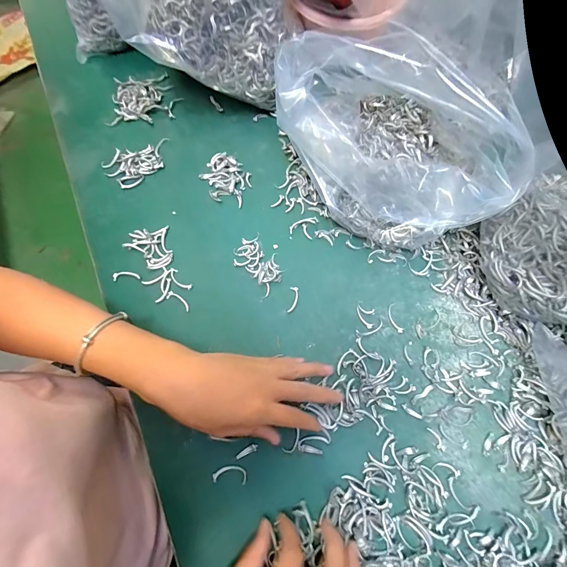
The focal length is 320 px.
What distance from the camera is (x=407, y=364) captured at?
334mm

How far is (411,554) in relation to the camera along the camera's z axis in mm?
272

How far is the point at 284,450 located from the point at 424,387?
5.98 inches

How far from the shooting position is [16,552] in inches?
6.18

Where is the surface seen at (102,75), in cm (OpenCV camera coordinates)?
(-26.2, -30.0, 46.9)

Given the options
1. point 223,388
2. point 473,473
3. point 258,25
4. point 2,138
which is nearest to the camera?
point 223,388

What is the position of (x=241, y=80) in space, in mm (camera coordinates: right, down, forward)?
(-51, -248, 396)

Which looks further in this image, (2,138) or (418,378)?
(2,138)

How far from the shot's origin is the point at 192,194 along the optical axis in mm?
399

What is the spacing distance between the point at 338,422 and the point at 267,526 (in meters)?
0.10

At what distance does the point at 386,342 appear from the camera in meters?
0.34

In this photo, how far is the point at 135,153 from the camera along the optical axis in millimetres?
411

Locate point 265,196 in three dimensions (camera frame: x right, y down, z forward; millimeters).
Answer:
(-22, -107, 399)

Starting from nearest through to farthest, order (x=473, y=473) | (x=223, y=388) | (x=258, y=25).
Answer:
(x=223, y=388) < (x=473, y=473) < (x=258, y=25)

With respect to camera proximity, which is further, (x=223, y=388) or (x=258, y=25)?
(x=258, y=25)

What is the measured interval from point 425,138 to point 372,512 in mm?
374

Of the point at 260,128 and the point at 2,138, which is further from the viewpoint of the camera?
the point at 2,138

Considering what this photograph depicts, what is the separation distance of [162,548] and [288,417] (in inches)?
7.91

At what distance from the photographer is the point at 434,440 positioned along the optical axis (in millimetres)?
308

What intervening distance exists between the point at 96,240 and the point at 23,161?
138.8 centimetres

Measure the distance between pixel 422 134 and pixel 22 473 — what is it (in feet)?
1.41

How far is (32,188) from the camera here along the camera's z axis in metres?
1.31

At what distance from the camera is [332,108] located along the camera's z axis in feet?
1.25
